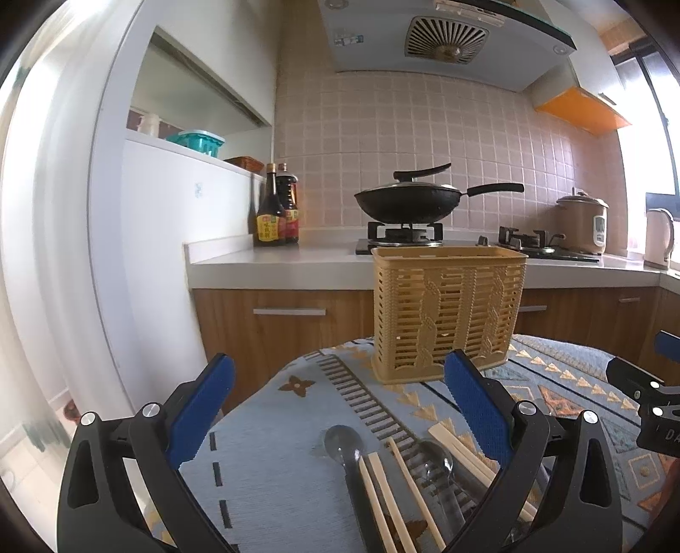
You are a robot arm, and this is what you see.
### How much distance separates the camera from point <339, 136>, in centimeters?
93.6 cm.

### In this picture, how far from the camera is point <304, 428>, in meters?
0.216 m.

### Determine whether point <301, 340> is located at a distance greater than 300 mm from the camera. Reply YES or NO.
YES.

